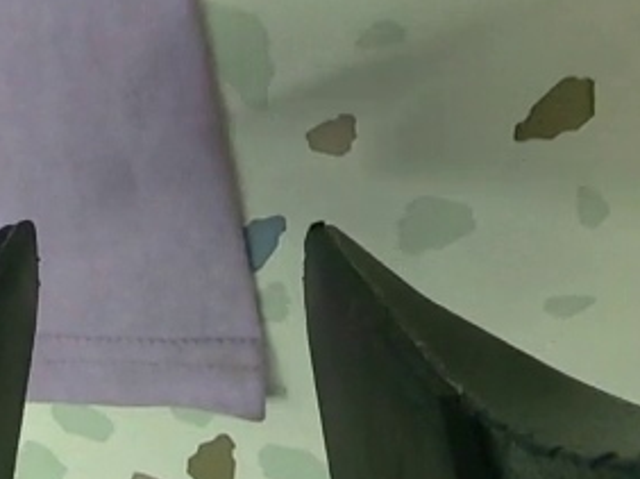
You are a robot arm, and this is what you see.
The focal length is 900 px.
| the spot at (348, 396) camera distance (mm) | 117 |
| farther from lens, the spot at (632, 7) or the spot at (89, 132) | spot at (89, 132) |
| distance camera to the spot at (400, 207) (mm) | 171 |
| the spot at (377, 416) or the spot at (76, 209) farther away | spot at (76, 209) |
| the spot at (346, 446) depth (mm) | 120 |
